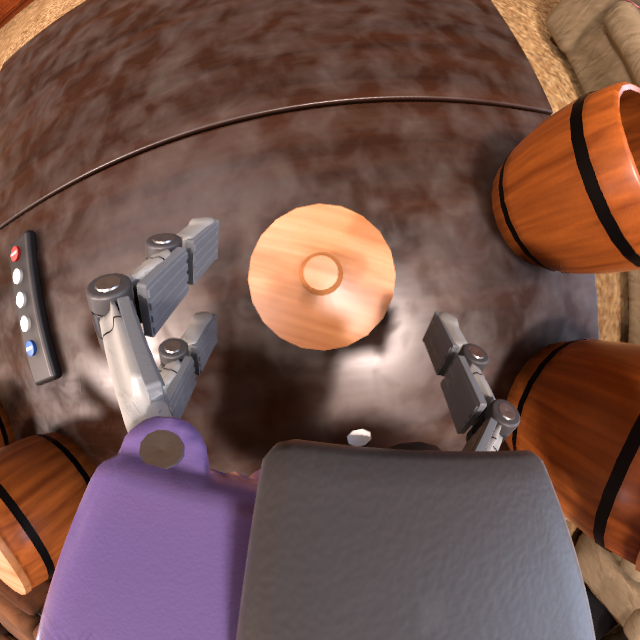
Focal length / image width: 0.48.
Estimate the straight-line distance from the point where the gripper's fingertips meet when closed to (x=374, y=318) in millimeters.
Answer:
101

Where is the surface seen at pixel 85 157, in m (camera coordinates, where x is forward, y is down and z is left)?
(0.255, -0.192, 0.278)

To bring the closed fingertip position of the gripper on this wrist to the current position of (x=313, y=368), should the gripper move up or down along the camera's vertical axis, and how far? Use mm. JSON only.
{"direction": "down", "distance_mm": 46}

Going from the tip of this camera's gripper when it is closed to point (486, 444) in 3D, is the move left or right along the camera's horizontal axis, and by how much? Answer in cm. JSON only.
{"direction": "right", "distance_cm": 5.4}

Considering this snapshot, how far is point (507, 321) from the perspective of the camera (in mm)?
261

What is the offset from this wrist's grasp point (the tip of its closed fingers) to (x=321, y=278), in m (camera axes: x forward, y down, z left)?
(0.058, -0.025, 0.002)

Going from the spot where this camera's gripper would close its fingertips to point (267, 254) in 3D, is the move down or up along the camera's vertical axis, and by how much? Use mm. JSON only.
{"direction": "up", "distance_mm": 49}

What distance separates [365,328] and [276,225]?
111 mm

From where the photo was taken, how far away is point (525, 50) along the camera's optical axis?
2.103ft

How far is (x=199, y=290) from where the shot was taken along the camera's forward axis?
26.4cm

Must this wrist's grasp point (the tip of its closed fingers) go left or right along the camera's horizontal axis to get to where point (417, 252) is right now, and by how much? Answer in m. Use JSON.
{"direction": "right", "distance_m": 0.083}

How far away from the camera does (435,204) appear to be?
254 millimetres

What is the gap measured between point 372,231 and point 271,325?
0.368ft

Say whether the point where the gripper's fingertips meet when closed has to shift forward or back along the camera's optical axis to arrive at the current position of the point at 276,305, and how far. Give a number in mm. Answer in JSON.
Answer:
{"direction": "forward", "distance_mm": 92}

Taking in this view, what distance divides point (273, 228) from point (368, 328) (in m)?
0.112

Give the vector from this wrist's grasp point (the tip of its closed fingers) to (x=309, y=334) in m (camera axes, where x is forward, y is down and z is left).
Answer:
(0.093, 0.015, 0.011)

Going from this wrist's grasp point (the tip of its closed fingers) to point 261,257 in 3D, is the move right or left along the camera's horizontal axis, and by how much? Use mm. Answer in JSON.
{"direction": "left", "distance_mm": 50}

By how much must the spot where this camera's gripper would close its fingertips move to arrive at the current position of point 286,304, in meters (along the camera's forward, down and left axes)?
(0.091, -0.009, 0.030)

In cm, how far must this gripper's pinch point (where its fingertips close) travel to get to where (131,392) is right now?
11.0

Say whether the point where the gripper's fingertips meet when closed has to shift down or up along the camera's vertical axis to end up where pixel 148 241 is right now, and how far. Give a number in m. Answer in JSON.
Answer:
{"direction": "up", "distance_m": 0.026}
